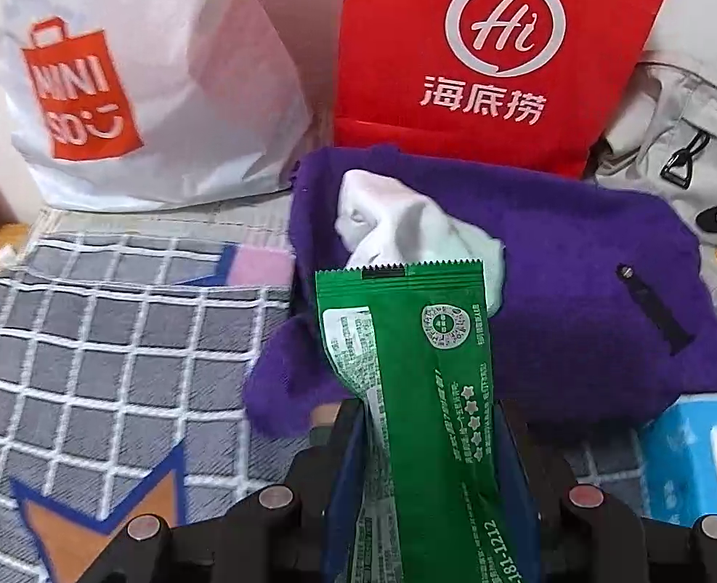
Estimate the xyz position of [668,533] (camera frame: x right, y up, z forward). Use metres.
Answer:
(0.055, -0.045, 0.058)

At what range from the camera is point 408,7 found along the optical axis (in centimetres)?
25.6

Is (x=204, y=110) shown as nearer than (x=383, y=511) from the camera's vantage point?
No

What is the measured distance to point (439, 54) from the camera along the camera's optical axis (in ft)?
0.927

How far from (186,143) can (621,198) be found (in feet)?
1.178

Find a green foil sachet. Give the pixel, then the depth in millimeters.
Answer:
(429, 449), 101 millimeters

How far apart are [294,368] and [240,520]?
0.163 metres

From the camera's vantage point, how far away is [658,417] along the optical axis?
0.230 metres

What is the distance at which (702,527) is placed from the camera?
53 mm

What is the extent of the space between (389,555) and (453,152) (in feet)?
1.055

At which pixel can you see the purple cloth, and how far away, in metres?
[582,304], 0.312 metres

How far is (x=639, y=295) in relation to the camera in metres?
0.322

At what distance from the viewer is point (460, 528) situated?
0.306 feet

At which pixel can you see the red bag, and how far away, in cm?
(502, 13), 24.9 cm

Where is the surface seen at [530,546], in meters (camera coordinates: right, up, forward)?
(0.028, -0.044, 0.064)

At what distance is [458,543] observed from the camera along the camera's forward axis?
0.301 ft

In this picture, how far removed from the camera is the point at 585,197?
0.349 meters

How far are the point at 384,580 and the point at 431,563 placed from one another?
0.47 inches

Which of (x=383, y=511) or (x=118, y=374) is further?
(x=118, y=374)

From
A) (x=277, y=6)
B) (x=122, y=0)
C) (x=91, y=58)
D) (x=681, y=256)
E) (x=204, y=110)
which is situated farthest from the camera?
(x=277, y=6)
